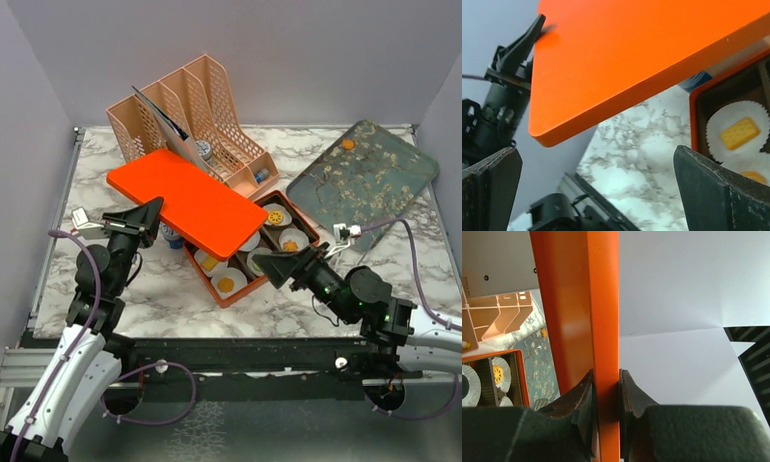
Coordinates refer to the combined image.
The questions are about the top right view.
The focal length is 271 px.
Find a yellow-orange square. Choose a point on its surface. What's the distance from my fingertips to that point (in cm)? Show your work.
Where the fingertips would meet: pixel (594, 153), depth ~ 14.9 cm
Yellow-orange square: pixel (740, 131), depth ~ 37.2 cm
Forward = object depth - fingertip depth = 37.2 - 14.9 = 22.3 cm
Right of the fingertips ~ 19.3 cm
Down from the fingertips ~ -0.1 cm
Straight-line distance = sqrt(forward**2 + right**2 + down**2) = sqrt(22.3**2 + 19.3**2 + (-0.1)**2) = 29.5 cm
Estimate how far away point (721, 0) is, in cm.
19.3
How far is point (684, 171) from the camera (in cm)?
13.0
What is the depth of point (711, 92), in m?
0.41
